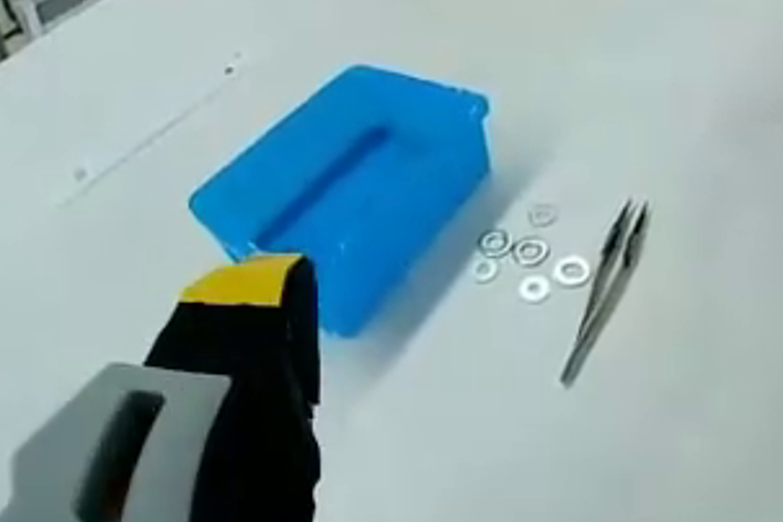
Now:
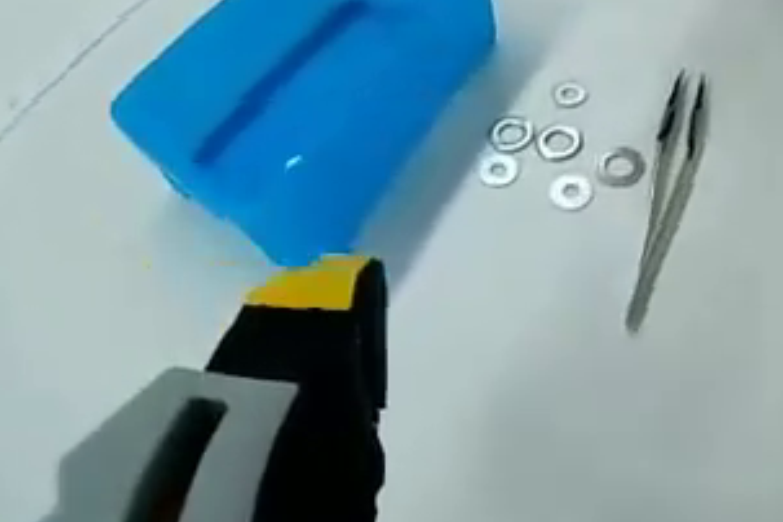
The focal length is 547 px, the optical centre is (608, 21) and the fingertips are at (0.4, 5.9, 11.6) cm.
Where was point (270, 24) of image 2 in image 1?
[314, 144]
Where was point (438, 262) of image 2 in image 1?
[434, 333]
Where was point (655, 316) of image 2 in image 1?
[582, 382]
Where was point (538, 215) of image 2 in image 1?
[509, 305]
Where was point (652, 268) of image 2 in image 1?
[584, 349]
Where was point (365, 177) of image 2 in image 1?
[386, 267]
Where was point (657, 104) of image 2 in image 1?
[606, 226]
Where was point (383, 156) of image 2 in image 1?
[399, 254]
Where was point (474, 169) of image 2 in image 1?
[466, 268]
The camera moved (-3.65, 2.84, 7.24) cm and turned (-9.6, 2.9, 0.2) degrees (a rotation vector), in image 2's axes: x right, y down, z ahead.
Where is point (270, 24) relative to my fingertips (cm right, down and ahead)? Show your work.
In image 1: (314, 144)
Lens distortion: too large to triangulate
Depth by eye ≈ 24.7 cm
Right of the camera ≈ -17.7 cm
Down from the camera ≈ 0.1 cm
Offset = (right, down, depth) - fingertips = (-17.7, 0.1, 24.7) - (0.4, 5.9, 11.6) = (-18.1, -5.8, 13.1) cm
Between the fingers? no
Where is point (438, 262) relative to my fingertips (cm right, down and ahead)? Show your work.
In image 1: (434, 333)
Lens distortion: too large to triangulate
Depth by eye ≈ 17.4 cm
Right of the camera ≈ -6.0 cm
Down from the camera ≈ 8.5 cm
Offset = (right, down, depth) - fingertips = (-6.0, 8.5, 17.4) - (0.4, 5.9, 11.6) = (-6.4, 2.6, 5.8) cm
Between the fingers? no
